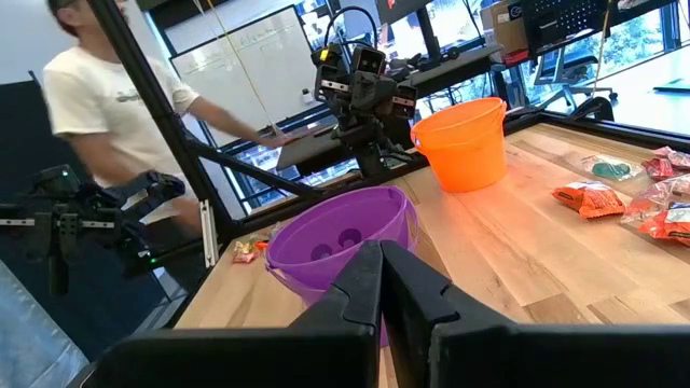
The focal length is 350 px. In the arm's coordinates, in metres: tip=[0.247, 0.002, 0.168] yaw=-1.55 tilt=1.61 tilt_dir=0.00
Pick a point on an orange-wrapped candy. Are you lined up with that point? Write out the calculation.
Orange-wrapped candy: pixel (588, 197)
Where the gripper would land if it went straight down: below the image
Error right in the image ≈ 0.209 m
Error up in the image ≈ 0.269 m
Image right, in the arm's axes = (cos(yaw), sin(yaw)) = (cos(-1.55), sin(-1.55)) = (0.021, -1.000)
Image up, in the arm's axes = (-sin(yaw), cos(yaw)) = (1.000, 0.021)
Move = error right · image right + error up · image up = 0.209 · (0.021, -1.000) + 0.269 · (1.000, 0.021) = (0.273, -0.203) m
Goal = tip + move = (0.247, 0.002) + (0.273, -0.203) = (0.520, -0.201) m
Distance to move = √(0.273² + (-0.203)²) = 0.340 m
Lined up (within 0.02 m)? 0.340 ≥ 0.02, so no
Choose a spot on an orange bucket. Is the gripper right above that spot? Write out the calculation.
Orange bucket: pixel (458, 140)
Where the gripper would land if it went straight down: below the image
Error right in the image ≈ 0.124 m
Error up in the image ≈ 0.419 m
Image right, in the arm's axes = (cos(yaw), sin(yaw)) = (cos(-1.55), sin(-1.55)) = (0.021, -1.000)
Image up, in the arm's axes = (-sin(yaw), cos(yaw)) = (1.000, 0.021)
Move = error right · image right + error up · image up = 0.124 · (0.021, -1.000) + 0.419 · (1.000, 0.021) = (0.422, -0.115) m
Goal = tip + move = (0.247, 0.002) + (0.422, -0.115) = (0.669, -0.113) m
Distance to move = √(0.422² + (-0.115)²) = 0.437 m
Lined up (within 0.02 m)? 0.437 ≥ 0.02, so no
